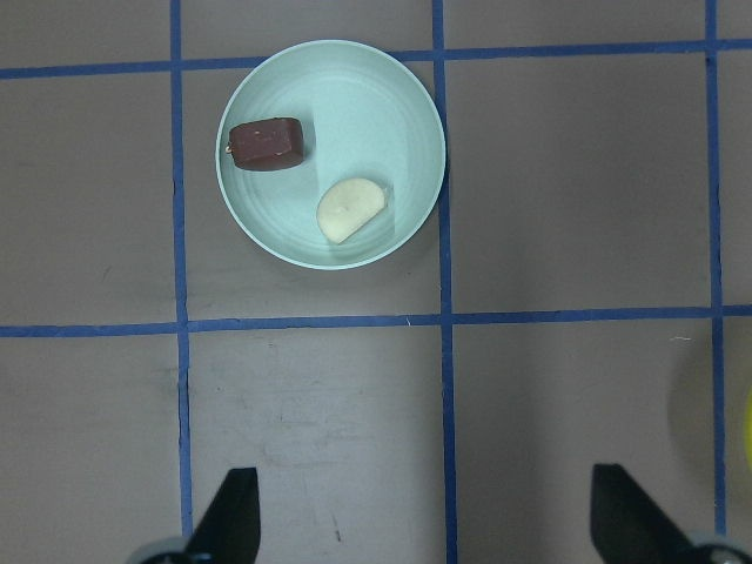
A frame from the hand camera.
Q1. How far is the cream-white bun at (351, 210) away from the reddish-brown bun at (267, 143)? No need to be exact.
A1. A straight line from the cream-white bun at (351, 210) to the reddish-brown bun at (267, 143) would be 94 millimeters long.

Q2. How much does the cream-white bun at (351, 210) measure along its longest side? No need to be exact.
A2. A ruler laid along the cream-white bun at (351, 210) would read about 66 millimeters.

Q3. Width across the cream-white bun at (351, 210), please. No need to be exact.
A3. The width of the cream-white bun at (351, 210) is 46 millimeters.

